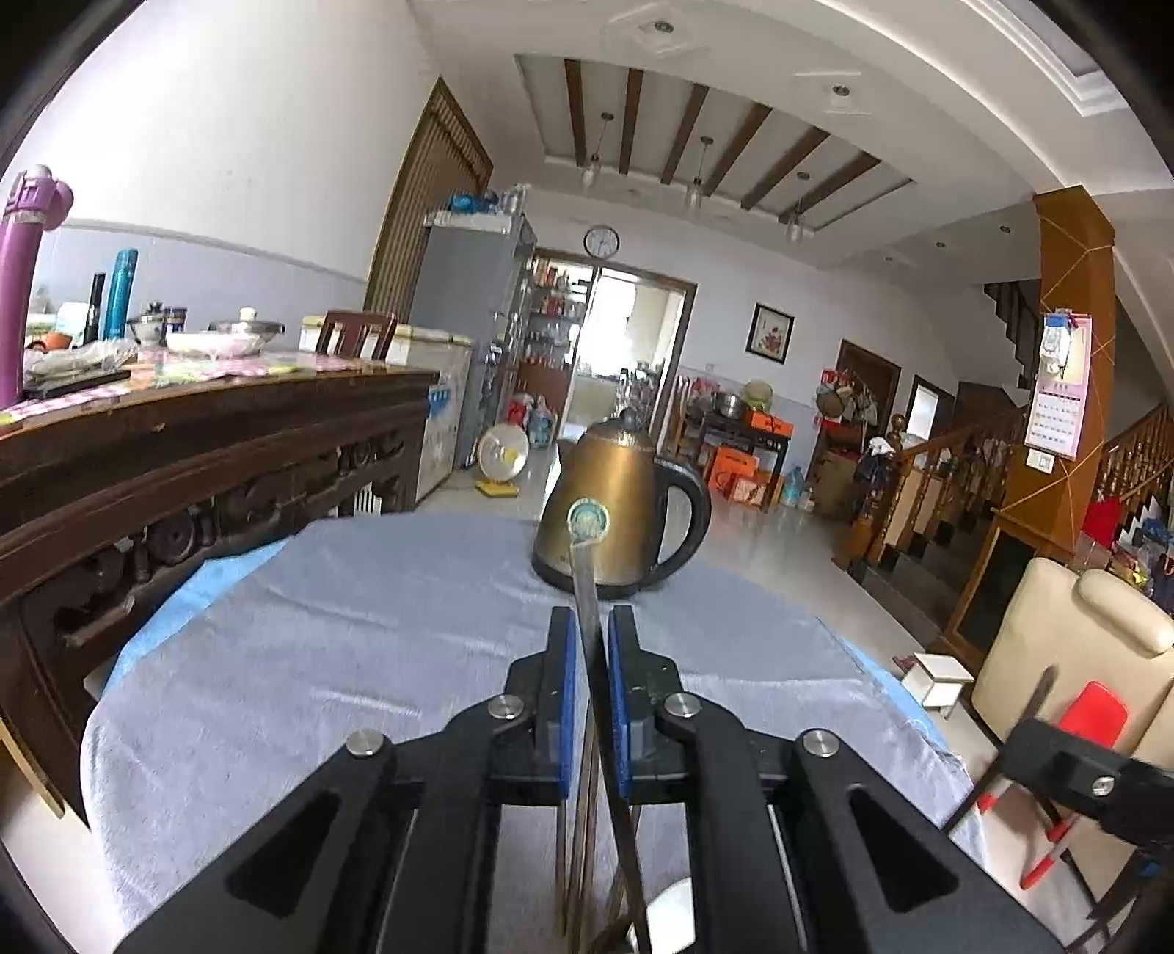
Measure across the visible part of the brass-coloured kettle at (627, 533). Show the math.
Real size ≈ 19.5 cm
Edge pixels: (561, 471), (670, 574)
Apparent size = √((670 − 561)² + (574 − 471)²) = 150 px
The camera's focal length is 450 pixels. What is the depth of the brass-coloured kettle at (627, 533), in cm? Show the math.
Distance from the camera = focal length × real size / apparent size = 450 × 19.5 / 150 = 58.5 cm
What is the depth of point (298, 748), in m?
0.232
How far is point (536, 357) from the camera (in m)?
4.546
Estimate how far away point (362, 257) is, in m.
1.946
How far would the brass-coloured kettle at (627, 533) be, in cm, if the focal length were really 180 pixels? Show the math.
Distance from the camera = focal length × real size / apparent size = 180 × 19.5 / 150 = 23.4 cm
